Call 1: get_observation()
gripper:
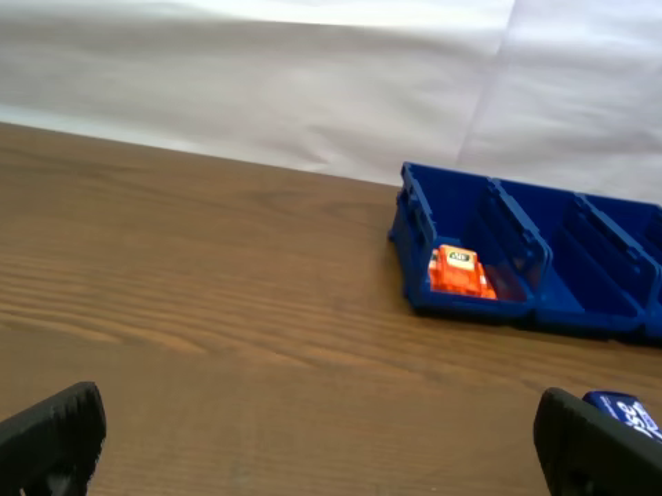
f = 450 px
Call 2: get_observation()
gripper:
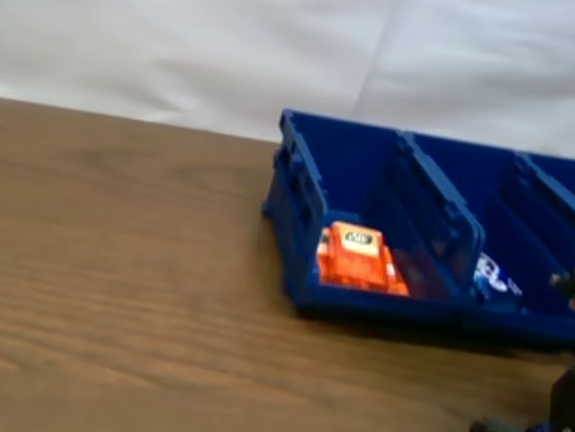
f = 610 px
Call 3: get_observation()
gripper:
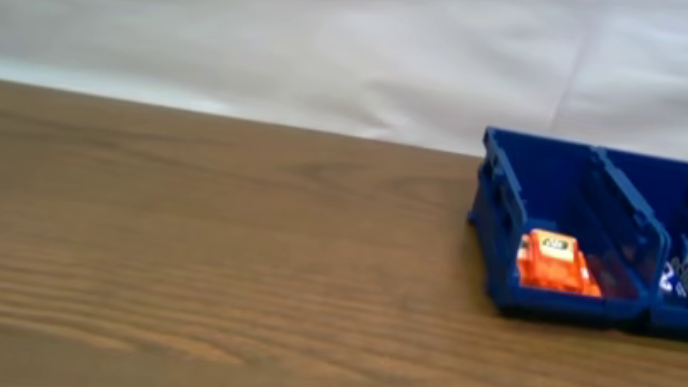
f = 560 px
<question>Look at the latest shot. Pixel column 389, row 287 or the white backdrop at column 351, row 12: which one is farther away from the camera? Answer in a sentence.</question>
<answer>The white backdrop at column 351, row 12 lies farther out.</answer>
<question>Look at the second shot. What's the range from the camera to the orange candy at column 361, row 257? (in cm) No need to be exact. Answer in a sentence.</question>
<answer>It's roughly 42 cm from the lens.</answer>
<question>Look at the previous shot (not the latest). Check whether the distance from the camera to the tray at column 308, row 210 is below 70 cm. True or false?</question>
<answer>True.</answer>
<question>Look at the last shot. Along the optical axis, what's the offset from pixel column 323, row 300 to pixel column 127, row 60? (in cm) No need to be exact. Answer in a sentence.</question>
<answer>Pixel column 127, row 60 sits 22 cm further back.</answer>
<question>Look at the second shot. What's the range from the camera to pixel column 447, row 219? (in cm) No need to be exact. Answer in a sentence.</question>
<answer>That's 42 cm.</answer>
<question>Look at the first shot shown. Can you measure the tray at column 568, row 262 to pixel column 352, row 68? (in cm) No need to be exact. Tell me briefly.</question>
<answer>Just about 33 cm.</answer>
